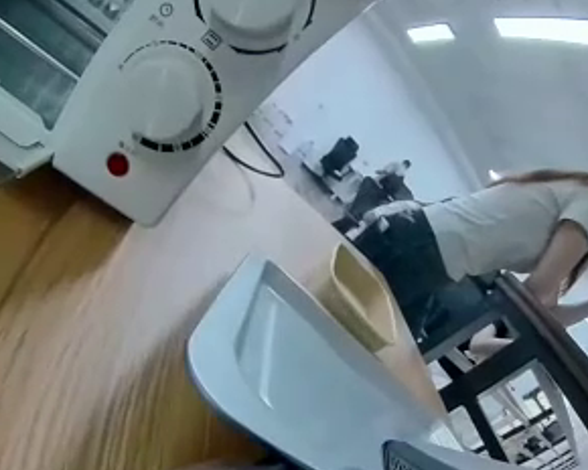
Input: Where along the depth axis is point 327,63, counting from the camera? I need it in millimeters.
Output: Approx. 4591mm
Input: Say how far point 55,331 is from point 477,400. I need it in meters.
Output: Approx. 0.668m
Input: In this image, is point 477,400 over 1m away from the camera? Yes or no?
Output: No
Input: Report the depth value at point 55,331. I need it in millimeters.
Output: Approx. 118mm
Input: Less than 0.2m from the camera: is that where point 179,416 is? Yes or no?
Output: Yes
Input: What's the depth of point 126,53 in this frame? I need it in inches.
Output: Approx. 5.2in
